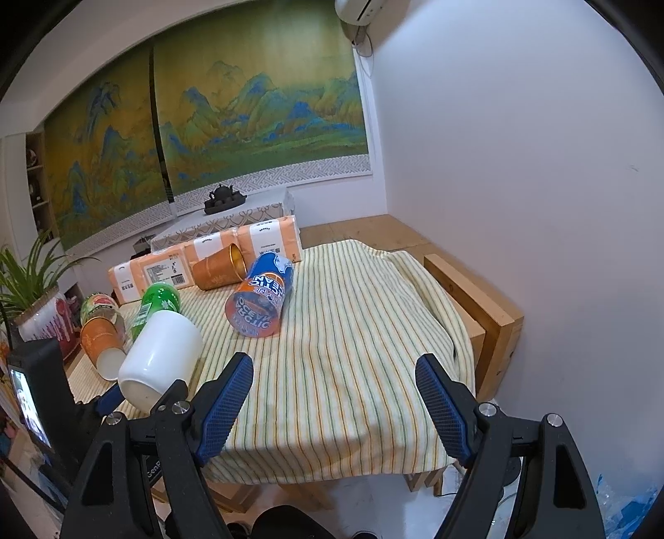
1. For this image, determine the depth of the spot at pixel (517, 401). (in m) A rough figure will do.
0.71
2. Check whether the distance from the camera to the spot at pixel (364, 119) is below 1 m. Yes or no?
No.
